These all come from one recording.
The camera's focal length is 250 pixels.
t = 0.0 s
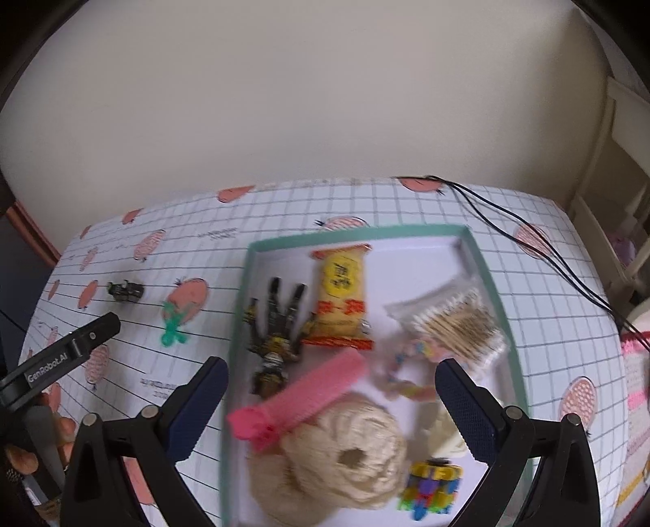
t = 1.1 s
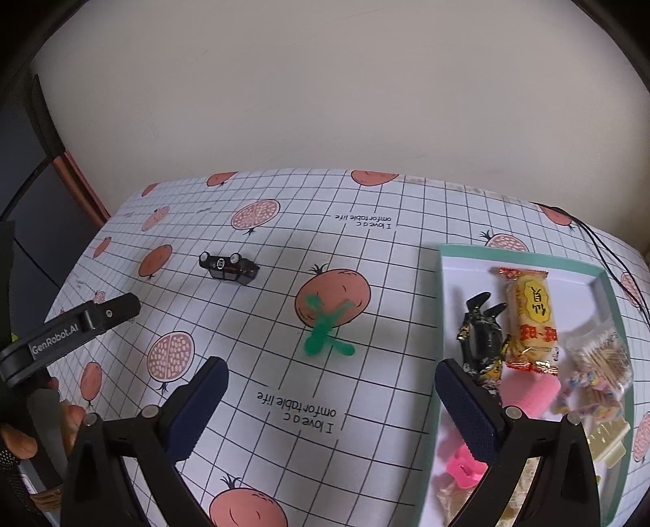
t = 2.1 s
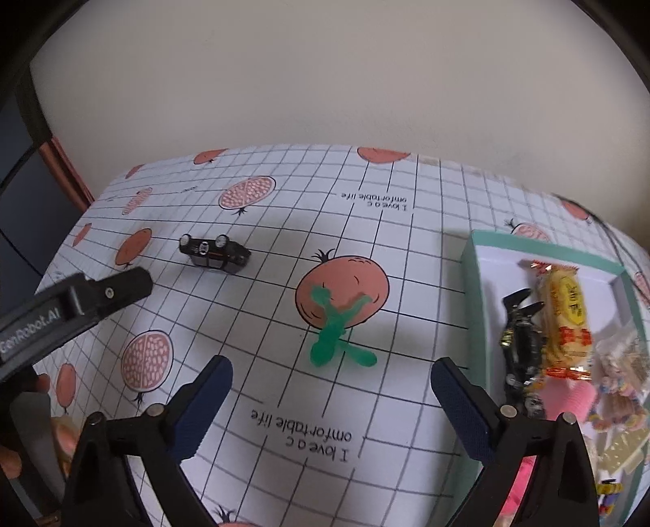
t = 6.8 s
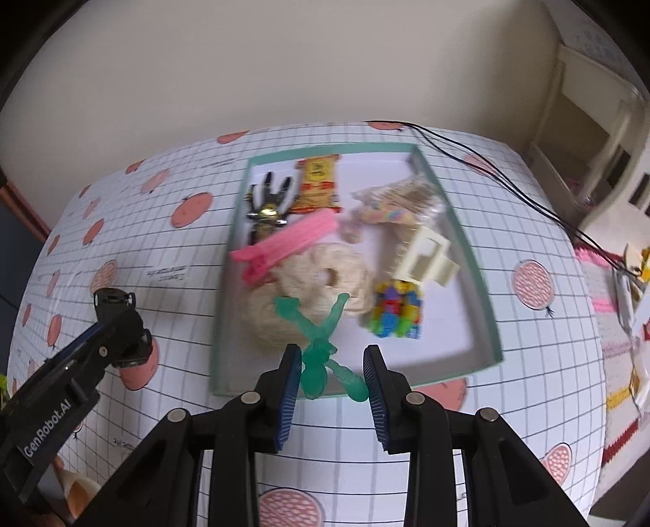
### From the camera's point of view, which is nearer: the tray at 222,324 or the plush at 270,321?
The plush is the nearer one.

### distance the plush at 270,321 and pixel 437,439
About 15.3 centimetres apart.

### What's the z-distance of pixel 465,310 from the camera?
Close to 20.6 centimetres.

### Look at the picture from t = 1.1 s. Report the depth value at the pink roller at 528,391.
Estimated at 13.2 centimetres.

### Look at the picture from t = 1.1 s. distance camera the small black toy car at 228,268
It's about 23.5 centimetres away.

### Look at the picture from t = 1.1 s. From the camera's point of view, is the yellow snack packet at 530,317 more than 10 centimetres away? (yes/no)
yes

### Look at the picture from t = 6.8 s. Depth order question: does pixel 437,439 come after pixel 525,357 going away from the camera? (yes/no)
no

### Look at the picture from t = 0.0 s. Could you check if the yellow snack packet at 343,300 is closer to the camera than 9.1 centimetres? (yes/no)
no

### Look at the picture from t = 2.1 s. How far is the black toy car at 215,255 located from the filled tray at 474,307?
It's about 19.6 centimetres.

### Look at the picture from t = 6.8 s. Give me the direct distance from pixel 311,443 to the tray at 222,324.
The distance is about 13.4 centimetres.

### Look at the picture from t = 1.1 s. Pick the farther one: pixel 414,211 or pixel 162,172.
The more distant is pixel 162,172.

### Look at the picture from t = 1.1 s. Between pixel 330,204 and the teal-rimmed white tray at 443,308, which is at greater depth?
Pixel 330,204 is farther.

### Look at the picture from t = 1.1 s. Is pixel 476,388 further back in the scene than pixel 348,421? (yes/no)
no

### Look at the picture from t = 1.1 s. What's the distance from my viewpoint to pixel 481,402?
Maybe 6.8 centimetres.

